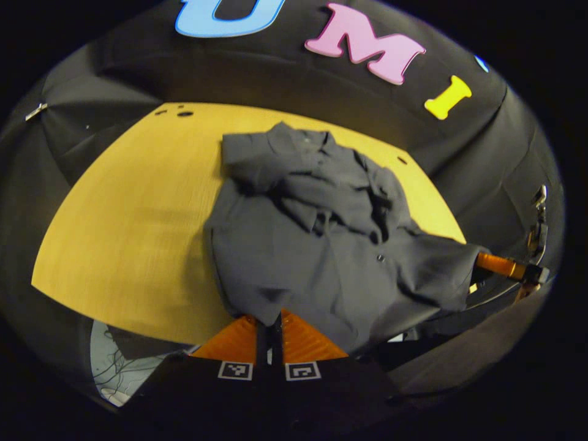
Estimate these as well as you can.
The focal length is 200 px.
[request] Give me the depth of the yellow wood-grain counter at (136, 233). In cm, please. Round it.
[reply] Roughly 22 centimetres.
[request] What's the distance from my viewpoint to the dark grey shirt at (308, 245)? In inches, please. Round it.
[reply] Roughly 11 inches.
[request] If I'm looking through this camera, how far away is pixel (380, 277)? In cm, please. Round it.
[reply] Roughly 28 centimetres.
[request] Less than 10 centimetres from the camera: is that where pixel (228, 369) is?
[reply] Yep.
